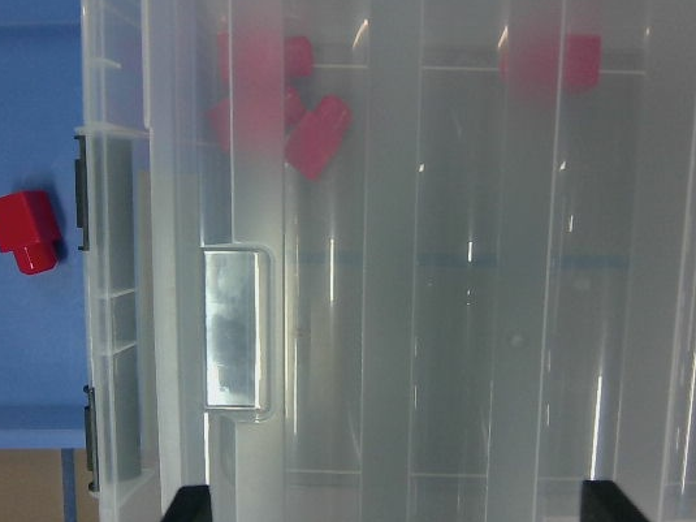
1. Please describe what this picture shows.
The picture shows a large translucent plastic container with several red pieces visible through it, beside a blue surface on which another red piece rests.
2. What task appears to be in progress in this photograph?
Possibly sorting red pieces into storage
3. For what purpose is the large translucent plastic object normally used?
It is normally used for storing and organising items.
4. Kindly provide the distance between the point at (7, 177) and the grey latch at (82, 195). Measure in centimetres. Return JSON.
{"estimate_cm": 20.9}
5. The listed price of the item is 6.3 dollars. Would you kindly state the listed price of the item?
The listed price of the item is 6.3 dollars.
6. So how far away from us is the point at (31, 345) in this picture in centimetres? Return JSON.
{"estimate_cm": 45.4}
